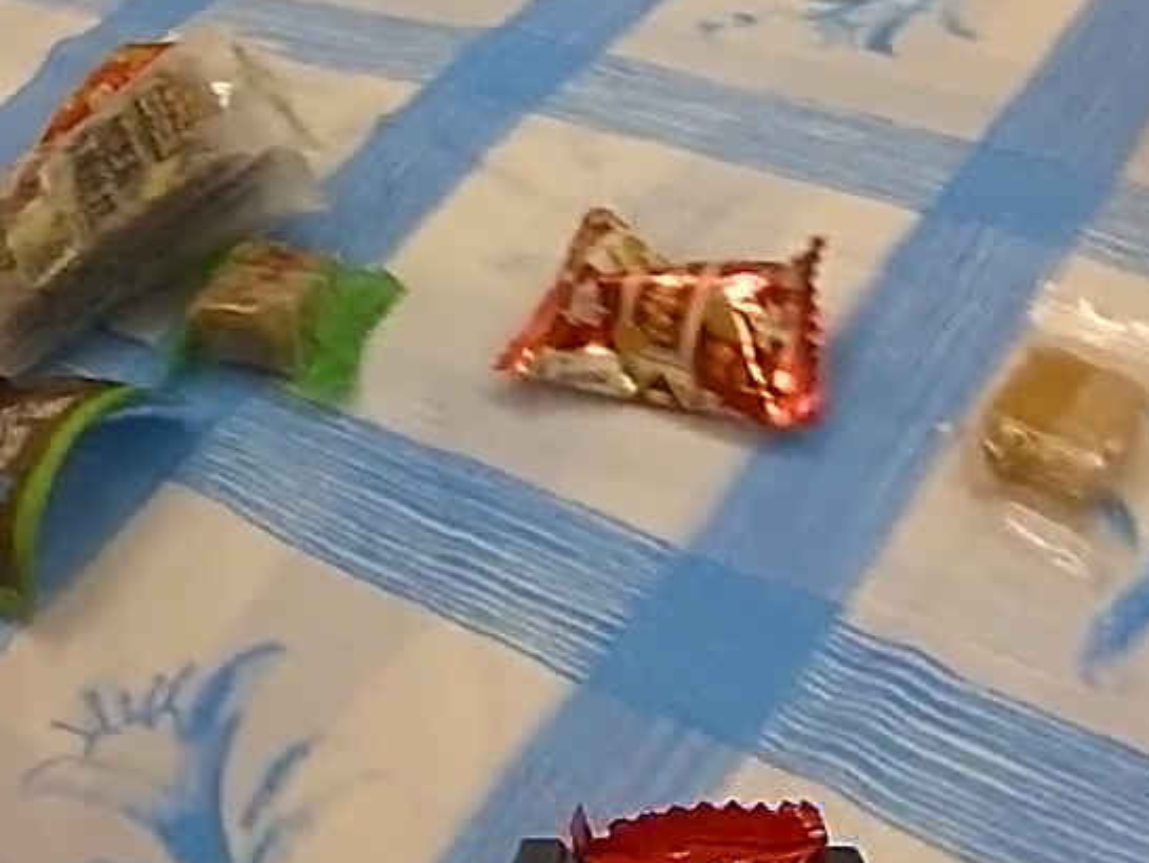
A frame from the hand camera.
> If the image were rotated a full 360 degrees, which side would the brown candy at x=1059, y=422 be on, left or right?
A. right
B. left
A. right
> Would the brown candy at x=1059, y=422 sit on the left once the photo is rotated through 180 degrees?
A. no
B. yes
B. yes
